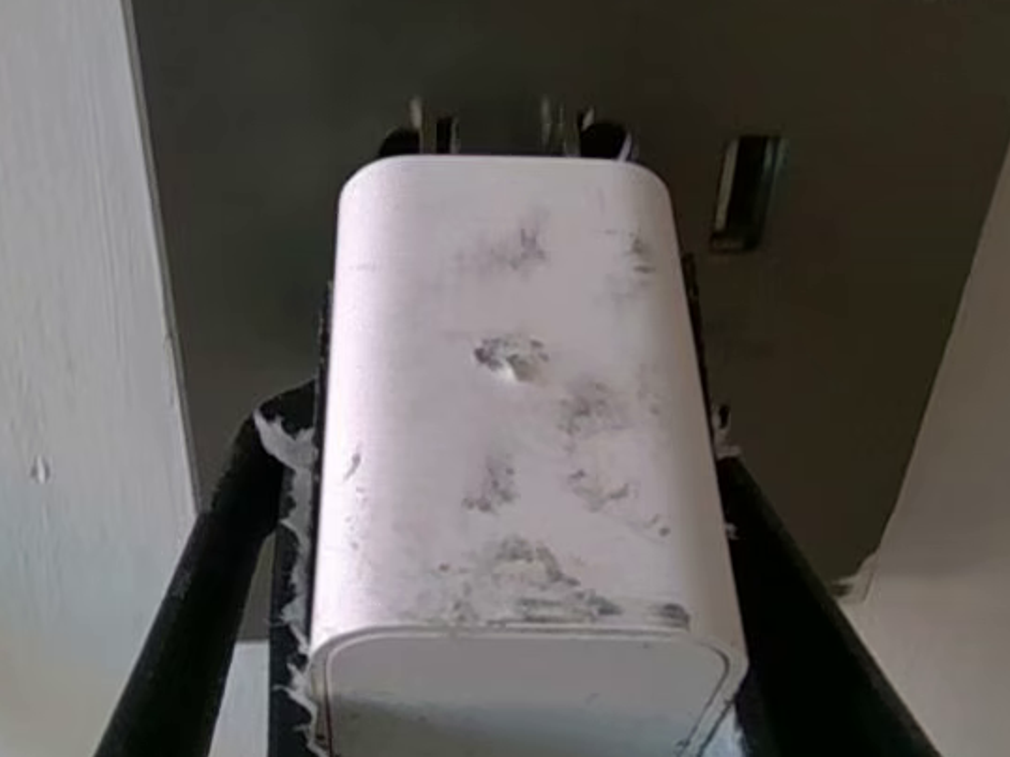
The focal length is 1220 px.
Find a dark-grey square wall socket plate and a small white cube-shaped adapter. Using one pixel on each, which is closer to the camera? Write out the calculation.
Dark-grey square wall socket plate: at (825, 25), depth ≈ 11.3 cm
Small white cube-shaped adapter: at (525, 667), depth ≈ 8.5 cm
Compare the depths: 8.5 < 11.3
Closer: small white cube-shaped adapter
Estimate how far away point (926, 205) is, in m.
0.12
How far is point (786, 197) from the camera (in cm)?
12.3
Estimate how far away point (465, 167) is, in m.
0.10
